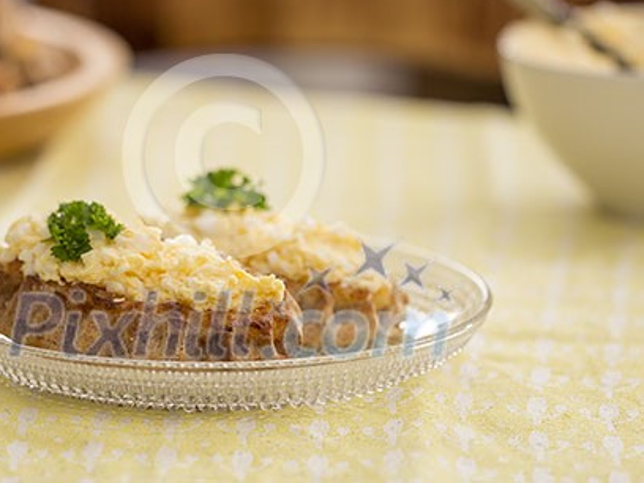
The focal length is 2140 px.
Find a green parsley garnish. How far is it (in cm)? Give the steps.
Position in the image: (224, 191)
Edge pixels: (185, 193), (265, 198)
Span in the image = √((265 - 185)² + (198 - 193)²) = 80 px
Real span ≈ 2.6 cm
Distance = focal length · real span / span in the image = 2140 · 2.6 / 80 = 69.5 cm
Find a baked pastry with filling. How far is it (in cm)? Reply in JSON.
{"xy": [130, 294], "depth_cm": 63.2}
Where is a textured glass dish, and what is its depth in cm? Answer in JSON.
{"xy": [221, 382], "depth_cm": 62.0}
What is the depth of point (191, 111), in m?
1.142
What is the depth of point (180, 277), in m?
0.635
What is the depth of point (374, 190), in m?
0.982
